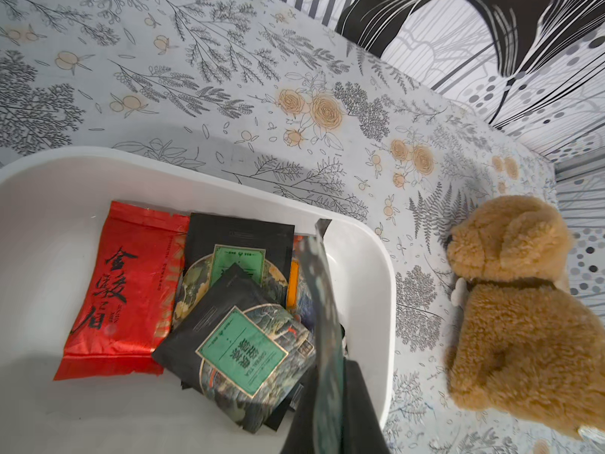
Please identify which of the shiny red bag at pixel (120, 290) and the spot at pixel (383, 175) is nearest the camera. the shiny red bag at pixel (120, 290)
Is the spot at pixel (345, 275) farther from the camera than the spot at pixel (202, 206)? yes
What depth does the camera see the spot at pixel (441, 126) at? approximately 36.3 centimeters
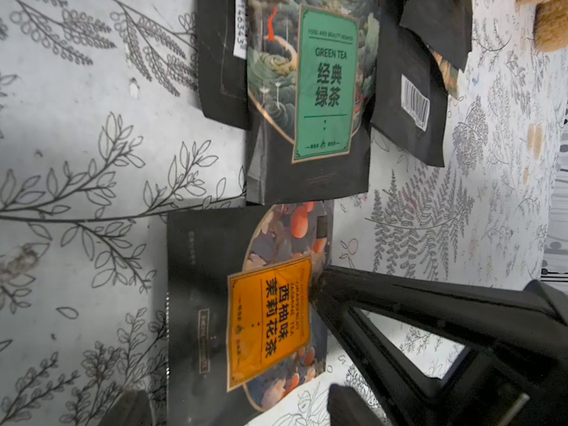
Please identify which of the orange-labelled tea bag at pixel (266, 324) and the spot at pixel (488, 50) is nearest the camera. the orange-labelled tea bag at pixel (266, 324)
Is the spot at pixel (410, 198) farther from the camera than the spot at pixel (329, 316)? yes
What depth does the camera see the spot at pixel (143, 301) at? approximately 9.8 centimeters
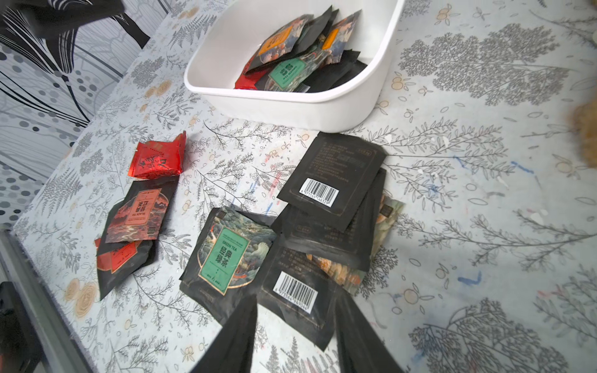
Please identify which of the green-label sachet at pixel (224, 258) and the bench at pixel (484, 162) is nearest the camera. the bench
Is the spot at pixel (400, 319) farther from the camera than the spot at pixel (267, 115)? no
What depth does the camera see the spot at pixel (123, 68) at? approximately 58.7 centimeters
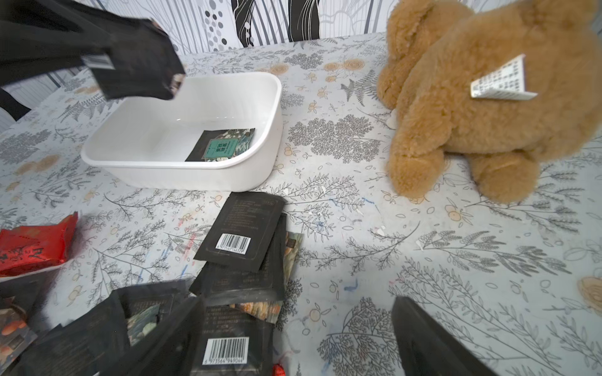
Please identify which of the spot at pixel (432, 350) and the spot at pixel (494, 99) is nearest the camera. the spot at pixel (432, 350)
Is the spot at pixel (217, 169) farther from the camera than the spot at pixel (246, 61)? no
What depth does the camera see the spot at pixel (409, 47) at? approximately 24.5 centimeters
